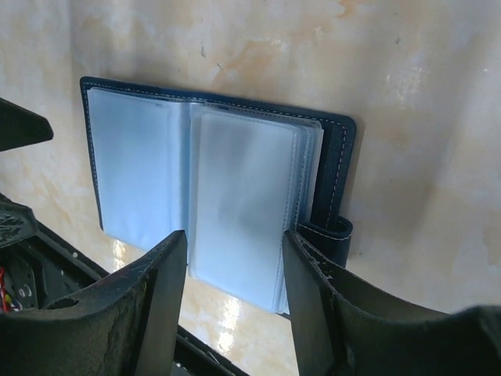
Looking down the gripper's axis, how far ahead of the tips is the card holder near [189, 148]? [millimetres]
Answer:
Around 44 mm.
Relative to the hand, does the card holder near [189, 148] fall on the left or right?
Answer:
Left.
